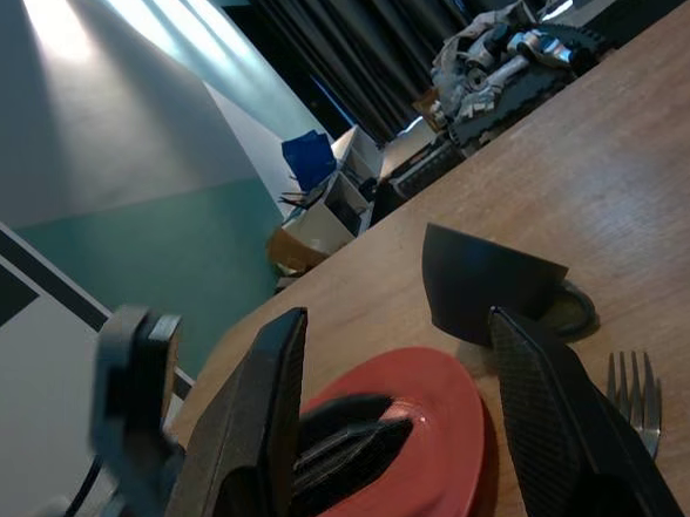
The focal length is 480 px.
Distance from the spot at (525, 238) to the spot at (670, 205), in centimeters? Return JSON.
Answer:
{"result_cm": 10.8}
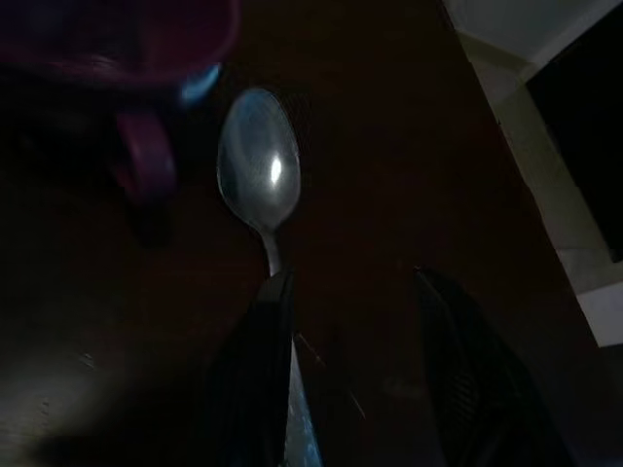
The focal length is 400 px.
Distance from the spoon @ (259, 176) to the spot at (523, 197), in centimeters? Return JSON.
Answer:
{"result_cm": 22.0}
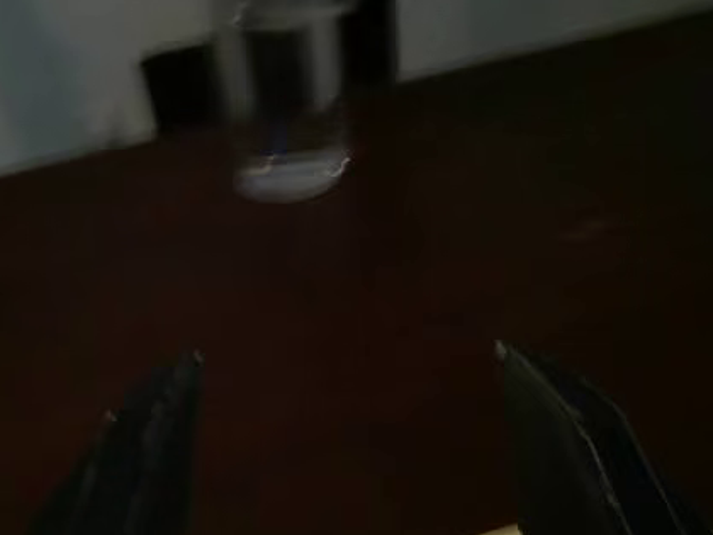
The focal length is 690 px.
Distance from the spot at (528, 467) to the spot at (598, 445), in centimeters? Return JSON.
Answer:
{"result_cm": 1.9}
